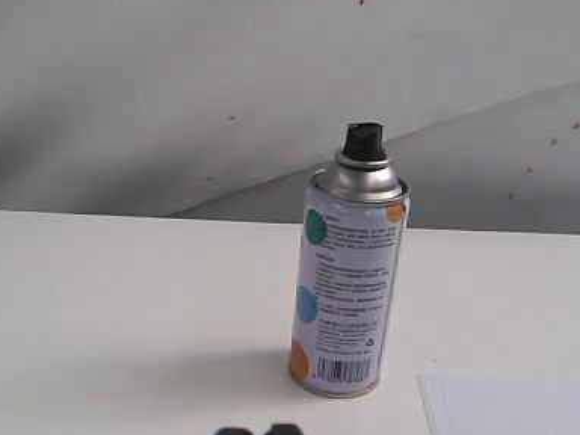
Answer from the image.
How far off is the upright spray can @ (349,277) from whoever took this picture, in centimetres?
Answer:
38.5 cm.
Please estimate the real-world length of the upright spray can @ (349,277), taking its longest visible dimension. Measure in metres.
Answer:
0.164 m.
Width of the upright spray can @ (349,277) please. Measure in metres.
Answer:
0.053 m.
